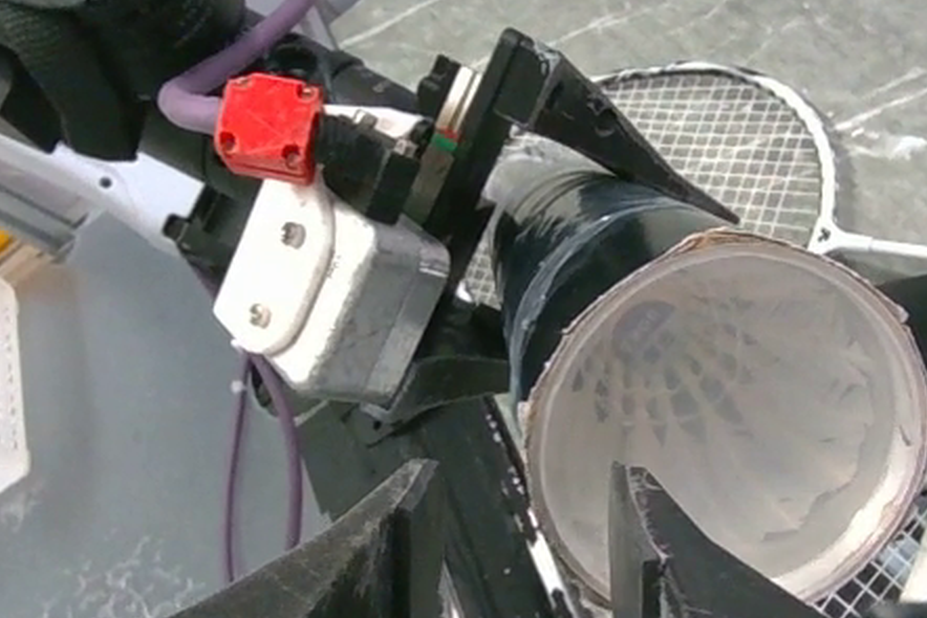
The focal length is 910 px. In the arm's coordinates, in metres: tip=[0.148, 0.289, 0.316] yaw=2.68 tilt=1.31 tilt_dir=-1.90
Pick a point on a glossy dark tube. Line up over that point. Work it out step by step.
Glossy dark tube: pixel (609, 221)
Going straight down, the gripper lands at: (527, 483)
Error right in the picture ~ -0.006 m (measured parallel to the ground, though from here the point appears right of the landing spot)
Error up in the picture ~ 0.081 m
Picture right, in the arm's axes = (cos(yaw), sin(yaw)) = (cos(2.68), sin(2.68)) = (-0.895, 0.445)
Picture up, in the arm's axes = (-sin(yaw), cos(yaw)) = (-0.445, -0.895)
Move = error right * picture right + error up * picture up = -0.006 * (-0.895, 0.445) + 0.081 * (-0.445, -0.895) = (-0.031, -0.075) m
Goal = tip + move = (0.148, 0.289) + (-0.031, -0.075) = (0.117, 0.214) m
Length of the move = sqrt((-0.031)**2 + (-0.075)**2) = 0.081 m
Lined up already (within 0.02 m)? 0.081 >= 0.02, so no
